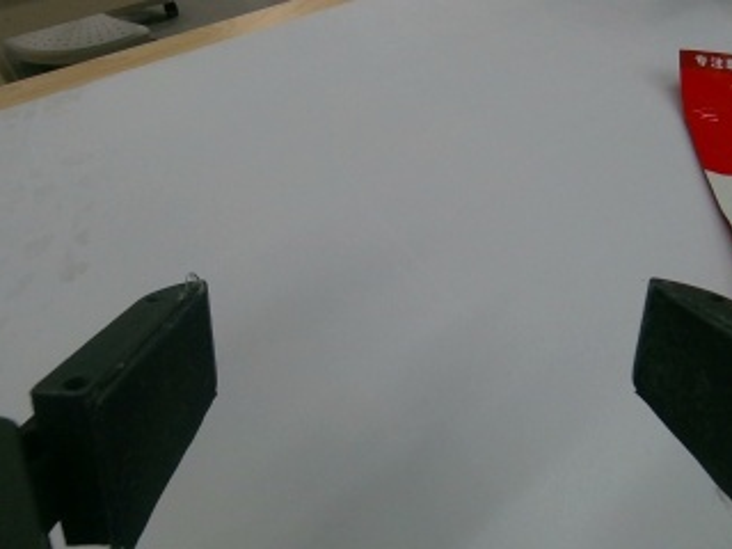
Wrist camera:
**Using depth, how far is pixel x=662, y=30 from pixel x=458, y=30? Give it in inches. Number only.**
5.8

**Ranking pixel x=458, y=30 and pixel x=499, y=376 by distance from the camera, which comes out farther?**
pixel x=458, y=30

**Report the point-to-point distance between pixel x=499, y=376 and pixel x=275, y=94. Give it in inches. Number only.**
9.3

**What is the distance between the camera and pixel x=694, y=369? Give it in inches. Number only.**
3.2

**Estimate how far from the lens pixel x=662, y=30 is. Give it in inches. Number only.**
14.0

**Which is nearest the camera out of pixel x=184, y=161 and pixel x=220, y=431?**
pixel x=220, y=431

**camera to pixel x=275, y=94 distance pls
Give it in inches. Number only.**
12.7

